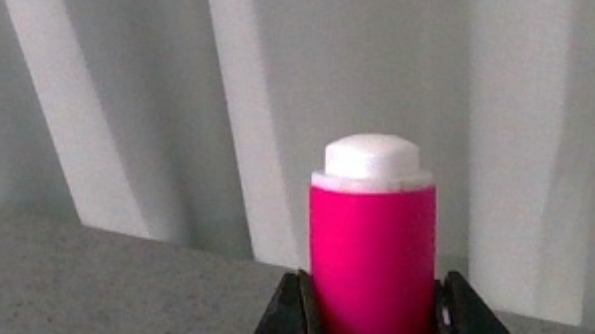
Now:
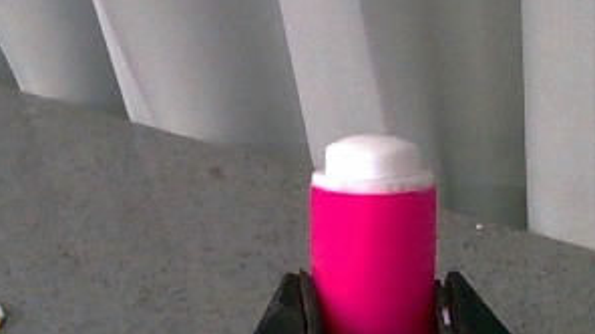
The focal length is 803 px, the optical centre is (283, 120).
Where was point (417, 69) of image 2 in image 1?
[152, 135]
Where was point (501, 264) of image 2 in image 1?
[227, 289]
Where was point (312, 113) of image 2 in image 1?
[71, 175]
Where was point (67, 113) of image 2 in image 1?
out of view
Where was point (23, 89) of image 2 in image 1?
out of view
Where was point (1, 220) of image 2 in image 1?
out of view
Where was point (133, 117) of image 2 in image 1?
out of view
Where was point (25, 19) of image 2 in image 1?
out of view
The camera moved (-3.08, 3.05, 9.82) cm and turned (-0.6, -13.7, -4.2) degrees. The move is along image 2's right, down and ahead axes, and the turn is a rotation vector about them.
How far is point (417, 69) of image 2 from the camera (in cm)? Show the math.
In image 1: (152, 135)
Lens distortion: small
Without the rotation = (152, 135) rotated by (0.6, 13.7, 4.2) degrees = (345, 124)
Parallax in x = 345 - 417 = -72 px
Pixels from centre = 345 - 283 = 62 px
Depth = (focal length × move right - pixels from centre × move ahead) / parallax = (803 × (-3.08) - 62 × 9.82) / (-72) = (-2473.24 - 608.84) / (-72) = -3082.08 / (-72) = 42.8 cm
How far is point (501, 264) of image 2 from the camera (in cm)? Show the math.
In image 1: (227, 289)
Lens distortion: small
Without the rotation = (227, 289) rotated by (0.6, 13.7, 4.2) degrees = (408, 284)
Parallax in x = 408 - 501 = -93 px
Pixels from centre = 408 - 283 = 125 px
Depth = (focal length × move right - pixels from centre × move ahead) / parallax = (803 × (-3.08) - 125 × 9.82) / (-93) = (-2473.24 - 1227.5) / (-93) = -3700.74 / (-93) = 39.8 cm
